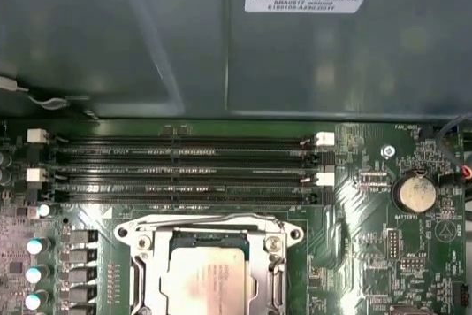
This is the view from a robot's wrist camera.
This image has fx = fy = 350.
<question>What gripper opening do I need for the coin battery? A rough figure will do.</question>
<answer>0.02 m</answer>
<question>I'd like the distance from the camera to the coin battery.
A. 1.47 m
B. 0.37 m
C. 0.19 m
D. 0.74 m</question>
<answer>C.</answer>
<question>Give me the range from the camera to the cpu cover.
A. 0.13 m
B. 0.19 m</question>
<answer>B.</answer>
